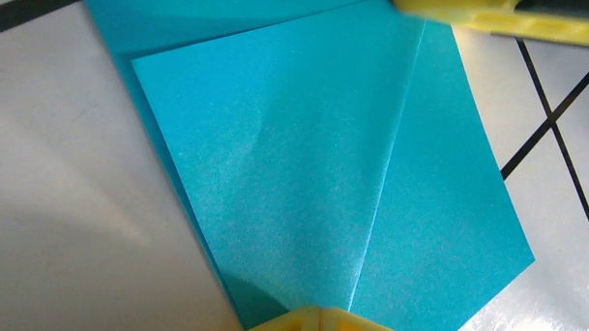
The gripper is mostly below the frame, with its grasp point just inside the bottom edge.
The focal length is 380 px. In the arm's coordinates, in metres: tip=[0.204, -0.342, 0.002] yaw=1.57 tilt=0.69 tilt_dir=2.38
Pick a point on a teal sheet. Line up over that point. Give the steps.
Teal sheet: pixel (278, 119)
Where the gripper would land: (313, 328)
Gap right in the picture ≈ -0.010 m
Gap up in the picture ≈ 0.051 m
Picture right, in the arm's axes = (cos(yaw), sin(yaw)) = (cos(1.57), sin(1.57)) = (0.001, 1.000)
Picture up, in the arm's axes = (-sin(yaw), cos(yaw)) = (-1.000, 0.001)
Move = gap right · picture right + gap up · picture up = -0.010 · (0.001, 1.000) + 0.051 · (-1.000, 0.001) = (-0.051, -0.010) m
New position = tip + move = (0.204, -0.342) + (-0.051, -0.010) = (0.153, -0.352) m
Distance to move = √((-0.051)² + (-0.010)²) = 0.052 m
Lined up already (within 0.02 m)? 0.052 ≥ 0.02, so no
